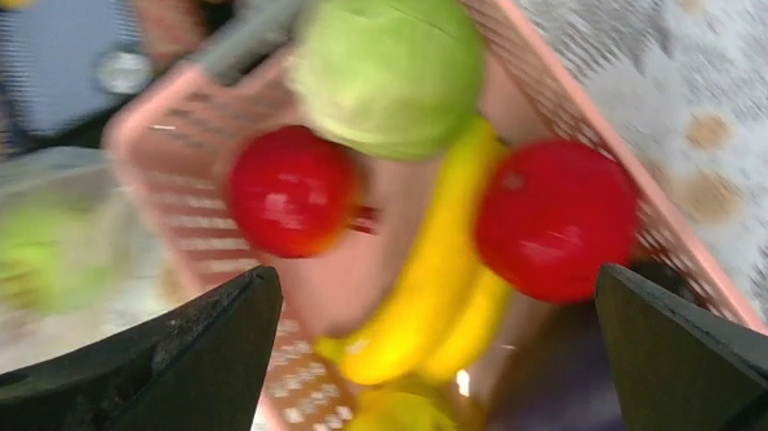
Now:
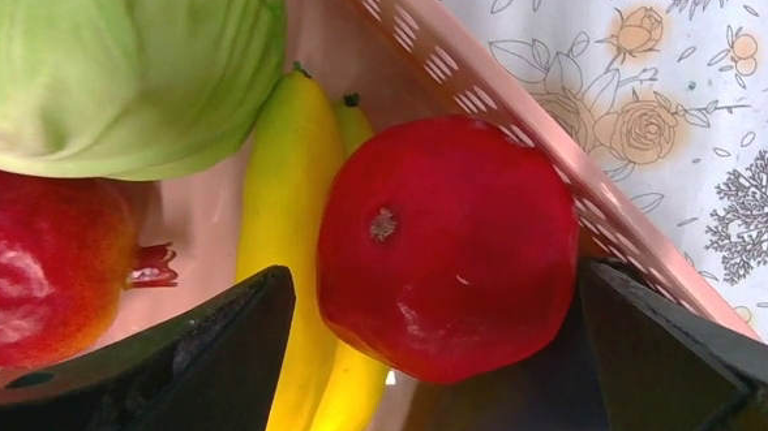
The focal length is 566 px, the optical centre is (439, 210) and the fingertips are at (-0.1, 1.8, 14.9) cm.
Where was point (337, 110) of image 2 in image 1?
[496, 142]
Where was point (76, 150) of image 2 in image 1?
[369, 125]
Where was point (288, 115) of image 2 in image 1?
[471, 132]
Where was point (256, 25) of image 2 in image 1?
[468, 78]
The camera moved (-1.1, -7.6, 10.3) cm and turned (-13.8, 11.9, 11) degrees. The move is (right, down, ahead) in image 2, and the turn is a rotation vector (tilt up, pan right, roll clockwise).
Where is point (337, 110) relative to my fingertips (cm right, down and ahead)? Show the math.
In image 1: (496, 142)
Lens distortion: small
Without the rotation = (496, 142) rotated by (13.8, -11.9, -11) degrees = (349, -2)
Parallax in y = -2 - 110 = -112 px
Pixels from centre = -2 - 210 = -212 px
Depth = (focal length × move down - pixels from centre × move ahead) / parallax = (566 × (-7.6) - (-212) × 10.3) / (-112) = (-4301.6 - (-2183.6)) / (-112) = -2118 / (-112) = 18.9 cm
Right of the camera = (x - centre x) × depth / focal length = (337 - 439) × 18.9 / 566 = -3.4 cm
Down from the camera = (y - centre y) × depth / focal length = (110 - 210) × 18.9 / 566 = -3.3 cm
Offset = (right, down, depth) - fingertips = (-3.4, -3.3, 18.9) - (-0.1, 1.8, 14.9) = (-3.3, -5.1, 4.0) cm
If I closed now, would that point be between the fingertips? no
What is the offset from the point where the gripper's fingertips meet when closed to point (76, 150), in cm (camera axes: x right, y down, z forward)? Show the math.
In image 1: (369, 125)
Lens distortion: small
Without the rotation = (369, 125) rotated by (13.8, -11.9, -11) degrees = (204, -2)
Parallax in y = -2 - 150 = -152 px
Pixels from centre = -2 - 210 = -212 px
Depth = (focal length × move down - pixels from centre × move ahead) / parallax = (566 × (-7.6) - (-212) × 10.3) / (-152) = (-4301.6 - (-2183.6)) / (-152) = -2118 / (-152) = 13.9 cm
Right of the camera = (x - centre x) × depth / focal length = (76 - 439) × 13.9 / 566 = -8.9 cm
Down from the camera = (y - centre y) × depth / focal length = (150 - 210) × 13.9 / 566 = -1.5 cm
Offset = (right, down, depth) - fingertips = (-8.9, -1.5, 13.9) - (-0.1, 1.8, 14.9) = (-8.8, -3.3, -1.0) cm
If I closed now, would that point be between the fingertips? no
